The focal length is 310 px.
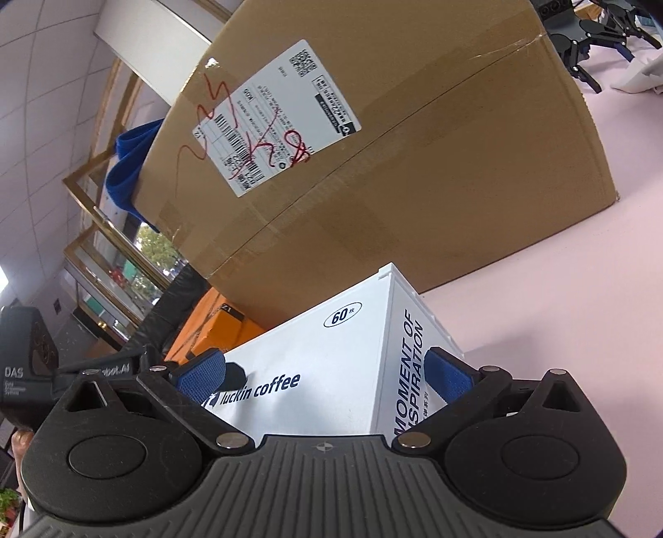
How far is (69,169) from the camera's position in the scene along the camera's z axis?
2313 mm

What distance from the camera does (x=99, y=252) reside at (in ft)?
11.32

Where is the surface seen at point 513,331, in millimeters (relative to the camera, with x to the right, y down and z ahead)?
(129, 37, 178)

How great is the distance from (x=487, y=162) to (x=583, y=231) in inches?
3.89

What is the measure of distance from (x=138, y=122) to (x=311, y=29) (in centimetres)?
398.1

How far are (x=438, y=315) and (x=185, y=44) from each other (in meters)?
1.85

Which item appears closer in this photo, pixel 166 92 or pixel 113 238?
pixel 166 92

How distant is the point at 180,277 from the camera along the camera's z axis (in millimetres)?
1976

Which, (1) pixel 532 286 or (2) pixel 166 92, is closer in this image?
(1) pixel 532 286

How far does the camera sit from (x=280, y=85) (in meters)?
0.19

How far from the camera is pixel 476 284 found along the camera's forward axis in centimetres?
23.7

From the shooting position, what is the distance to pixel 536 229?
0.654ft

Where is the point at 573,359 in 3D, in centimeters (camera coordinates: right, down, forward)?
(14.4, 4.7, 12.9)

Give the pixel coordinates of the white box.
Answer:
(315, 373)

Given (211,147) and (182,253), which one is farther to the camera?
(182,253)

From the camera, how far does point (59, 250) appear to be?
126.25 inches

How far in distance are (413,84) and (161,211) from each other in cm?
28.8

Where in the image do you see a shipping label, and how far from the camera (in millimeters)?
(276, 116), 204 millimeters

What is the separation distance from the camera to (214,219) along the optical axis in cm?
29.3
